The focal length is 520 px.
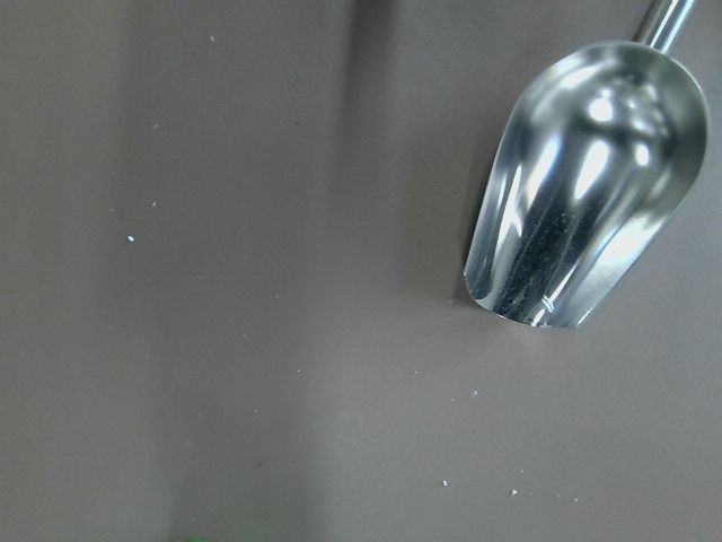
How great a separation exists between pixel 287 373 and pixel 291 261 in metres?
0.064

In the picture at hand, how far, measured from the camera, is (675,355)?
11.77 inches

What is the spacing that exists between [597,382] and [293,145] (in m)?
0.219

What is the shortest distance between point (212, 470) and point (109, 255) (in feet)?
0.443

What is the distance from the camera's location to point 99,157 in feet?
0.948

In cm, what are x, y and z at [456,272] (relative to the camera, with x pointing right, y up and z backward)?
(5.3, -0.2, -29.5)

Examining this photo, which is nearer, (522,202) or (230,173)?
(522,202)

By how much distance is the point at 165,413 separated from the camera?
0.297 m

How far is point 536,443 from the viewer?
301 mm

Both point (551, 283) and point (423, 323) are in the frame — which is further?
point (423, 323)

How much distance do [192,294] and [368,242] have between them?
0.339ft

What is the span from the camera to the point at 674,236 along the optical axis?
29.5 cm

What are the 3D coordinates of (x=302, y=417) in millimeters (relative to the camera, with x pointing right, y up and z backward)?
(-34, -85, -299)

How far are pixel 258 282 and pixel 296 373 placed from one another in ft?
0.182

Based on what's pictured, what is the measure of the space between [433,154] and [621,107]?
9.6 centimetres

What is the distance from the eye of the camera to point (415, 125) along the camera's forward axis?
11.43 inches

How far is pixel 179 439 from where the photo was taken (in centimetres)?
29.8

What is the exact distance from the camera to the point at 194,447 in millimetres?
299

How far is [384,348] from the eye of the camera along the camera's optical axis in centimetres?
29.7

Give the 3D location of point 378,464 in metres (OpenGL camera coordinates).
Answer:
(0.009, -0.112, -0.301)

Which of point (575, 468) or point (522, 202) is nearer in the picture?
point (522, 202)
